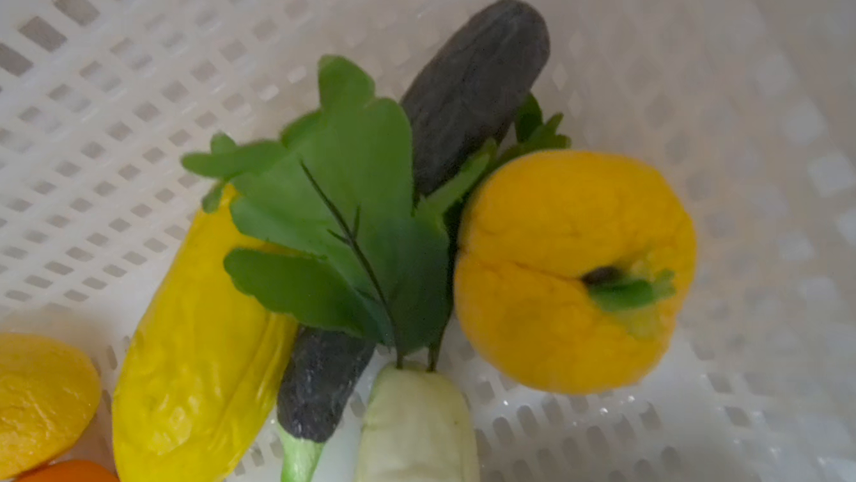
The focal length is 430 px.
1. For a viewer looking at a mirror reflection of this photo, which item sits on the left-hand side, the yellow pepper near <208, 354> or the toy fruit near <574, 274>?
The toy fruit.
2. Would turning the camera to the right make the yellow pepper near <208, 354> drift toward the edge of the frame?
Yes.
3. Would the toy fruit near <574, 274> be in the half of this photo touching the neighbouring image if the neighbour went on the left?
No.
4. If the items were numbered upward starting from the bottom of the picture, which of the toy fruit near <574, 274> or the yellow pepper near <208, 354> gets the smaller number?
The yellow pepper.
